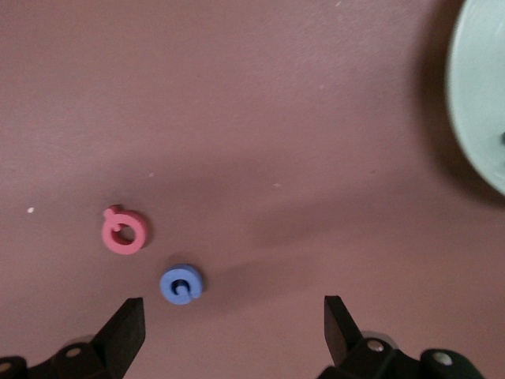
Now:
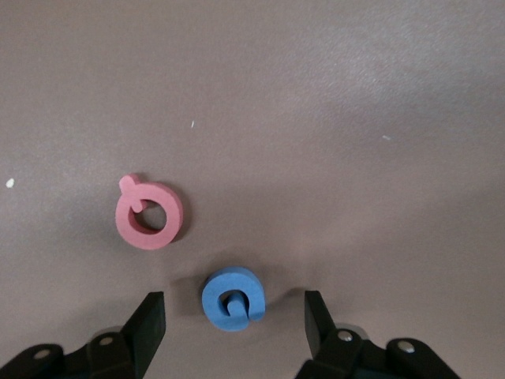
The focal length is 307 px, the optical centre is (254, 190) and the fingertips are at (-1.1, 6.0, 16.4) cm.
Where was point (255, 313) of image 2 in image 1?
[194, 293]
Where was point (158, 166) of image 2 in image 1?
[129, 200]
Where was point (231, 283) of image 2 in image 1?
[179, 275]
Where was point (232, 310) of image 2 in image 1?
[179, 291]
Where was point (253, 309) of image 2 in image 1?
[193, 291]
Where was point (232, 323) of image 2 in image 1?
[179, 299]
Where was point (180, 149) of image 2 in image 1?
[143, 190]
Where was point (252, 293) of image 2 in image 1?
[192, 281]
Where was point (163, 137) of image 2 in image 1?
[132, 183]
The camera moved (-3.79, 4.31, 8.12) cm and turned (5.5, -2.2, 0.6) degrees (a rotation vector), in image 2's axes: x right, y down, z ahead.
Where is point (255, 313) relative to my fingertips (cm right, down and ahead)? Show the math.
In image 1: (194, 293)
Lens distortion: small
Corrected for the turn = (194, 293) rotated by (-5.5, 2.2, -0.6) degrees = (205, 327)
Shift in x = 205 - 255 = -50 px
Pixels from centre = 205 - 254 = -49 px
Depth = (focal length * move right - pixels from centre * move ahead) / shift = (307 * (-3.79) - (-49) * 8.12) / (-50) = (-1163.53 - (-397.88)) / (-50) = -765.65 / (-50) = 15.3 cm
Right of the camera = (x - centre x) * depth / focal length = (255 - 254) * 15.3 / 307 = 0.0 cm
Down from the camera = (y - centre y) * depth / focal length = (313 - 190) * 15.3 / 307 = 6.1 cm
Offset = (right, down, depth) - fingertips = (0.0, 6.1, 15.3) - (-1.1, 6.0, 16.4) = (1.1, 0.1, -1.1) cm
Between the fingers? yes
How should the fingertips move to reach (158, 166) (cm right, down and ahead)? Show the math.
In image 1: (129, 200)
Lens distortion: small
Corrected for the turn = (129, 200) rotated by (-5.5, 2.2, -0.6) degrees = (142, 231)
Shift in y = 231 - 166 = 65 px
Pixels from centre = 231 - 190 = 41 px
Depth = (focal length * move down - pixels from centre * move ahead) / shift = (307 * 4.31 - 41 * 8.12) / 65 = (1323.17 - 332.92) / 65 = 990.25 / 65 = 15.2 cm
Right of the camera = (x - centre x) * depth / focal length = (158 - 254) * 15.2 / 307 = -4.8 cm
Down from the camera = (y - centre y) * depth / focal length = (166 - 190) * 15.2 / 307 = -1.2 cm
Offset = (right, down, depth) - fingertips = (-4.8, -1.2, 15.2) - (-1.1, 6.0, 16.4) = (-3.7, -7.2, -1.2) cm
Between the fingers? no
